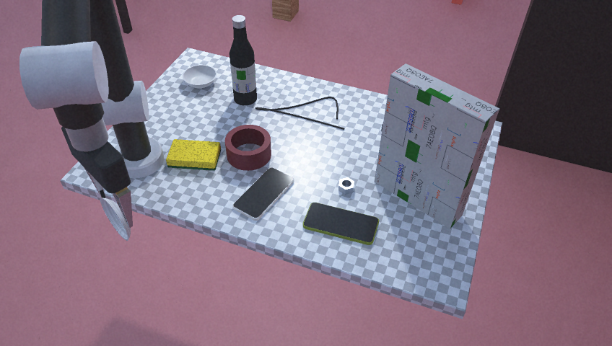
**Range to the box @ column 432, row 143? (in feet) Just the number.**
3.3

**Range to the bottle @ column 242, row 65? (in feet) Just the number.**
4.2

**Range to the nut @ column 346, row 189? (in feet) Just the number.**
3.8

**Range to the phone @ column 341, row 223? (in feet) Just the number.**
3.6

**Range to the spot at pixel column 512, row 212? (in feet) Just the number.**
7.8

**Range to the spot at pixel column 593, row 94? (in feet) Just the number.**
7.6

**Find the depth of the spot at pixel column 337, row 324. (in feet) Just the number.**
6.5

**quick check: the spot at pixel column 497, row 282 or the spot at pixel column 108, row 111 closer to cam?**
spot at pixel column 108, row 111

